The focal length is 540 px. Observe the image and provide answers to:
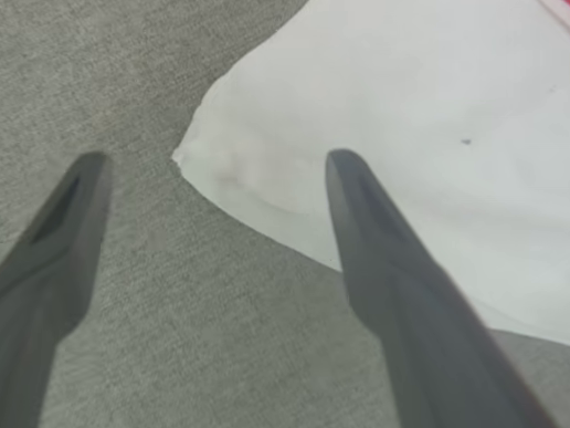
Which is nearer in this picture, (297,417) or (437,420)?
(437,420)

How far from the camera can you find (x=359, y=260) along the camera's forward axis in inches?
3.46

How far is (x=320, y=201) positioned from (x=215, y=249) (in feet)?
0.11

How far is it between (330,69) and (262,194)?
0.141ft

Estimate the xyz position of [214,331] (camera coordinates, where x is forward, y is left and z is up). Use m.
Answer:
(0.165, 0.021, -0.034)

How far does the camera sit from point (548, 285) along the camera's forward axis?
0.545 ft

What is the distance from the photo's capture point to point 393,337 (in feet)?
0.26

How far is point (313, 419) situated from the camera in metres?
0.17

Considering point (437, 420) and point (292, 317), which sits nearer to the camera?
point (437, 420)

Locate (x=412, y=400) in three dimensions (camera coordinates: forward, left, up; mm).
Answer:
(72, -16, -23)

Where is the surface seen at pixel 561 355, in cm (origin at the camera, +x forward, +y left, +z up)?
(18.2, -8.5, -4.3)

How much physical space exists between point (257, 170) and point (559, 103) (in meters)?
0.09

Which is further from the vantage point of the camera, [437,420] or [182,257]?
[182,257]

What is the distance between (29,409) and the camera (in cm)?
7.2

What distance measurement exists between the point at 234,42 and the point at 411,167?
0.07 m

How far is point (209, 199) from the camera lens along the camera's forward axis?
0.16 metres

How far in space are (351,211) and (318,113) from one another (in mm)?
78

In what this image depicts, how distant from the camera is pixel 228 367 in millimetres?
167

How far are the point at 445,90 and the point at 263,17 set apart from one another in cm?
6.0

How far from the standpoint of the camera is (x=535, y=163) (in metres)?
0.16

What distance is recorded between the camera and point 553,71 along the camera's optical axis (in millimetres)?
159
